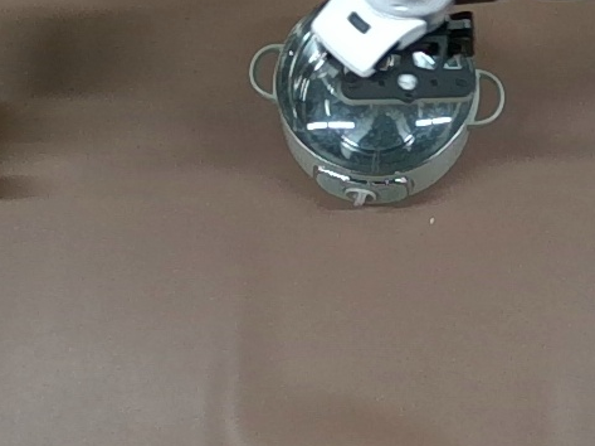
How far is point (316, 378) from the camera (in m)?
1.006
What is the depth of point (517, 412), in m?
0.984
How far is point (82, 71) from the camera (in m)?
1.150
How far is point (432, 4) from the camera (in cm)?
66.1
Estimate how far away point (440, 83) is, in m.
0.711
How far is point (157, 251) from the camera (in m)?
1.064
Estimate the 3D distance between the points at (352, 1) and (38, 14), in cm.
67.4
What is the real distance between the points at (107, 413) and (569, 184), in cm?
63.8
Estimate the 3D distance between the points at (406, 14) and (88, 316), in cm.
62.8
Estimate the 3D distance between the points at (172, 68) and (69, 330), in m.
0.366
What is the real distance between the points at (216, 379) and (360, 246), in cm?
23.8
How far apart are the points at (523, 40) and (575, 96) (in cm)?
10.5
